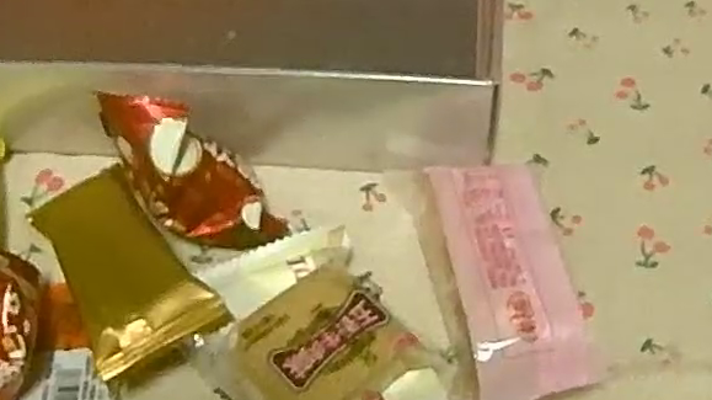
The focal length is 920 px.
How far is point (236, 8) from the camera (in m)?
0.40
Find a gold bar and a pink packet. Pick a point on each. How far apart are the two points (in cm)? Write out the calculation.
Gold bar: pixel (129, 281), depth ~ 27.7 cm
Pink packet: pixel (506, 281), depth ~ 26.9 cm
Gap in the image plane ~ 11.4 cm
Depth gap = 27.7 - 26.9 = 0.8 cm
Distance = sqrt(gap in the image plane**2 + depth gap**2) = sqrt(11.4**2 + 0.8**2) = 11.4 cm
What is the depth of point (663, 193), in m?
0.32
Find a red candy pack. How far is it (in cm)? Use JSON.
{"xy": [186, 164], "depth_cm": 28.6}
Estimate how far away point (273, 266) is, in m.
0.29
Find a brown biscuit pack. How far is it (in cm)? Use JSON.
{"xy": [326, 357], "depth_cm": 24.4}
